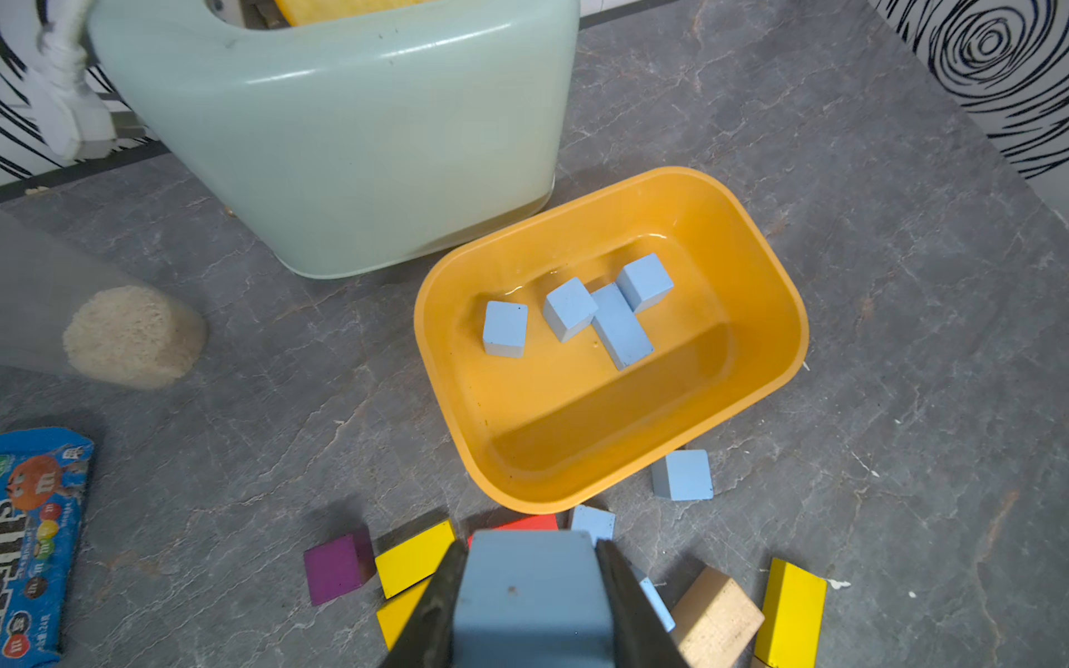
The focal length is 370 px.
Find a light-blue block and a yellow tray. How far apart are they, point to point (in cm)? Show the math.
Light-blue block: at (533, 595), depth ≈ 7.4 cm
Yellow tray: at (780, 323), depth ≈ 26.3 cm
Offset in the image plane ≈ 18.4 cm
Depth offset = 26.3 - 7.4 = 18.9 cm
Distance = sqrt(offset in the image plane^2 + depth offset^2) = sqrt(18.4^2 + 18.9^2) = 26.4 cm
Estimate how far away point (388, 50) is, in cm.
16.2
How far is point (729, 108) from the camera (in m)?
0.384
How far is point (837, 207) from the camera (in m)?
0.360
